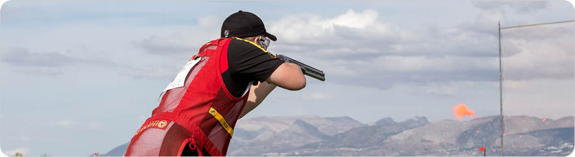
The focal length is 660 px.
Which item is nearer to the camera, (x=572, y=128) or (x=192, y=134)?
(x=192, y=134)

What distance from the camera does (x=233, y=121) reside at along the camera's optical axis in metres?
5.77

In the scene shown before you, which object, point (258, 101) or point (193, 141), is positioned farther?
point (258, 101)

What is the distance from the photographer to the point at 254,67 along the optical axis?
546 cm

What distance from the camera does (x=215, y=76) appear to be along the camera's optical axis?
549 centimetres

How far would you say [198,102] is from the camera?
18.0 ft

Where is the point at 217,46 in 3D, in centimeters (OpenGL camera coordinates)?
(-60, 27, -566)

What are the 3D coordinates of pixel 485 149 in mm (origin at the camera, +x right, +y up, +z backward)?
(4358, -1553, -14547)

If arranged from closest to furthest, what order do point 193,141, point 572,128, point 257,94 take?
1. point 193,141
2. point 257,94
3. point 572,128

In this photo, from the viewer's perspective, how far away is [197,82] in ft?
18.2

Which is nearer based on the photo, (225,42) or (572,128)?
(225,42)

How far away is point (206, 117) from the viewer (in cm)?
552

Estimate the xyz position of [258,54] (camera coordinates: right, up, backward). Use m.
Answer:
(-0.24, 0.20, -5.51)

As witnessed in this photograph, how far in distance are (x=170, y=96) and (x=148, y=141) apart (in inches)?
17.3

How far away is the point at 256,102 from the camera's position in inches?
264

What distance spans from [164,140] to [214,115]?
451 mm

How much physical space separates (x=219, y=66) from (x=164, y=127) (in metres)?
0.68

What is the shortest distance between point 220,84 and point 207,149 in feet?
1.88

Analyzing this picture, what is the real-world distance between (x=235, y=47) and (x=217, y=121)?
642mm

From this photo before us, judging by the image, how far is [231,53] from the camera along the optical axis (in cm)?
552

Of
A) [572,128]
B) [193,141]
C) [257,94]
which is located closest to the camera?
[193,141]

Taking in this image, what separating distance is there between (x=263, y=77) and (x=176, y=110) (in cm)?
78

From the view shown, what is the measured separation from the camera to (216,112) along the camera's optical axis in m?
5.54
